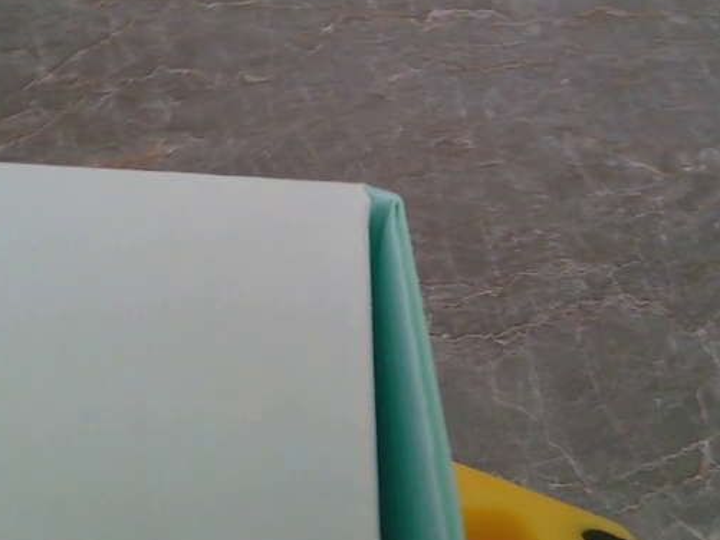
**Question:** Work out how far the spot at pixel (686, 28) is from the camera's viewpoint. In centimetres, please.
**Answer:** about 28.5 cm

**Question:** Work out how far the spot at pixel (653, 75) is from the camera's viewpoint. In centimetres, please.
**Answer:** about 27.3 cm

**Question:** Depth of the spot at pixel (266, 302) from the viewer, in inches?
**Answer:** about 2.6 in

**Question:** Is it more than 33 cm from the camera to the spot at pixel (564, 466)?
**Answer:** no

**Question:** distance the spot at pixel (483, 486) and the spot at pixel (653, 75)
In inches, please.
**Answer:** about 10.4 in

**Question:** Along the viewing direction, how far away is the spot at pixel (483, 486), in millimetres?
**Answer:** about 76 mm

